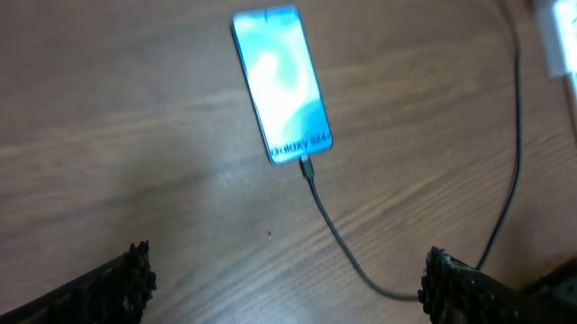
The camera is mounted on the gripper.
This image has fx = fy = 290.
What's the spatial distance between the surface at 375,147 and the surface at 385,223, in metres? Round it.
About 0.09 metres.

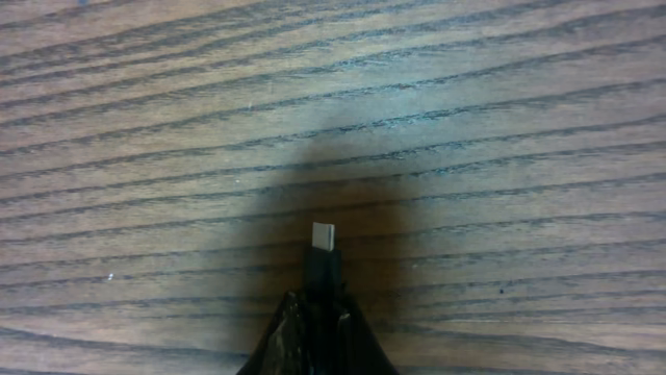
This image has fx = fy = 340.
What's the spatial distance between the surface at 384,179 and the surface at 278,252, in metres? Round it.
About 0.04 metres.

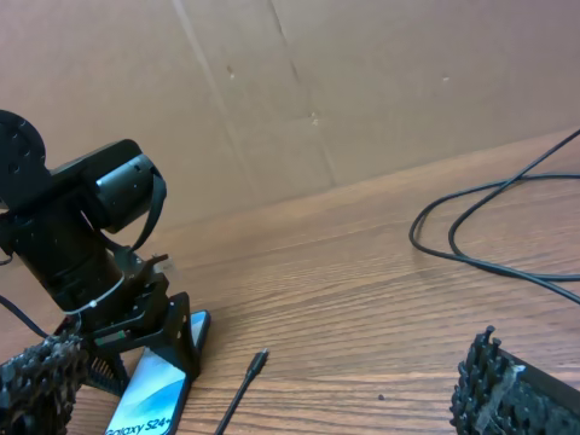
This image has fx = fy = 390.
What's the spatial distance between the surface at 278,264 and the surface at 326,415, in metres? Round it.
About 0.23 metres.

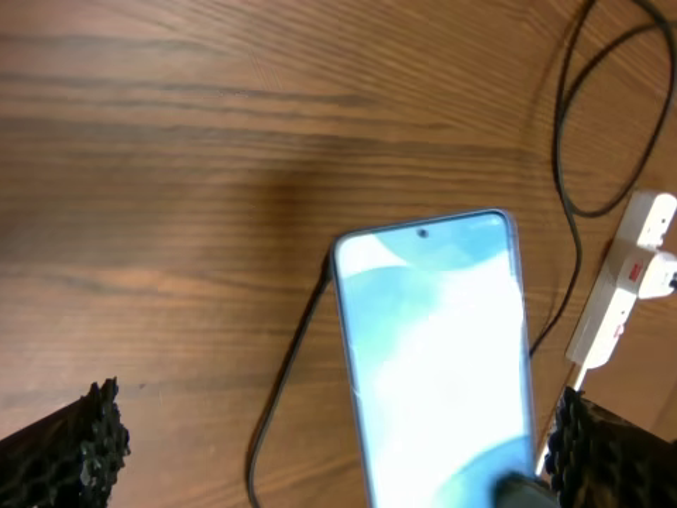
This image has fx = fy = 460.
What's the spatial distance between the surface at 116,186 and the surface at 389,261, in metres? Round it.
About 0.14 metres.

